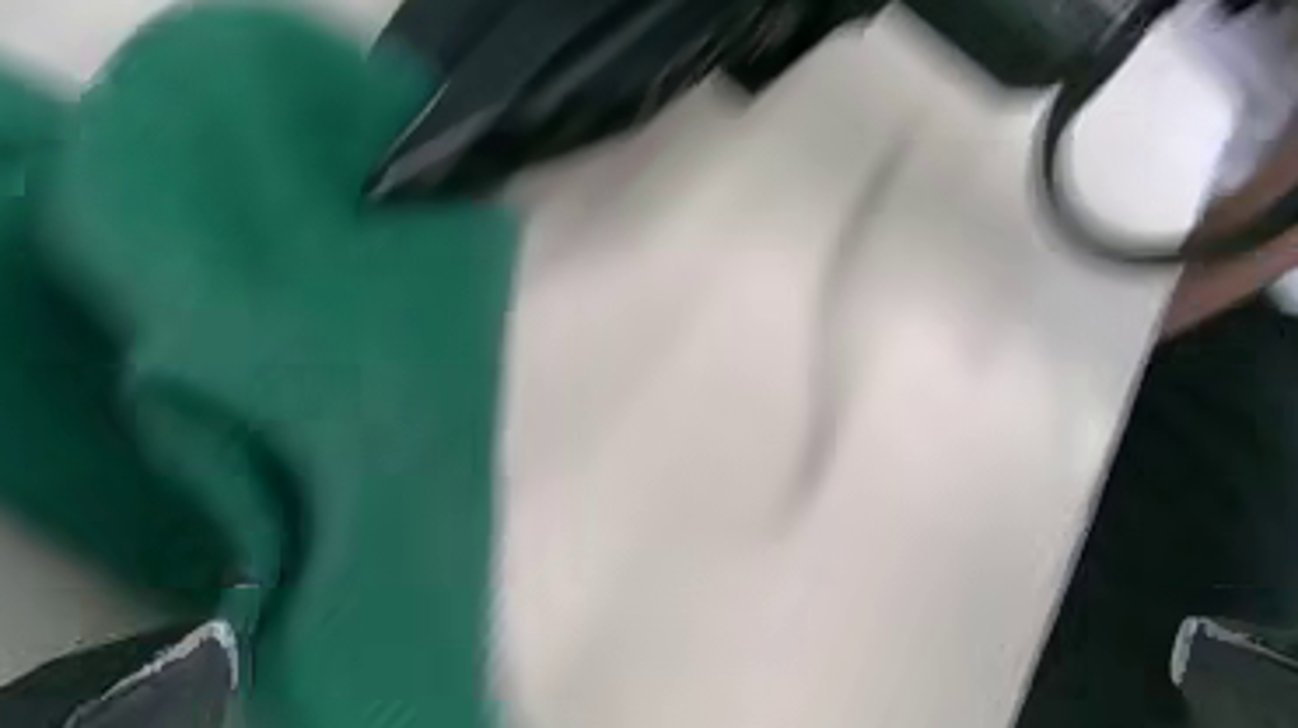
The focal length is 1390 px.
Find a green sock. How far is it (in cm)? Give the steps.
Location: (316, 337)
Edges: (182, 12), (492, 710)
Apparent span = √((492 − 182)² + (710 − 12)²) = 764 px
Physical span ≈ 8.2 cm
Distance = focal length × physical span ÷ apparent span = 1390 × 8.2 ÷ 764 = 14.9 cm
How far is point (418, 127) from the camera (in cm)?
15.9
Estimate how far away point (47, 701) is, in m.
0.075
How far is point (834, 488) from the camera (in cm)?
28.0
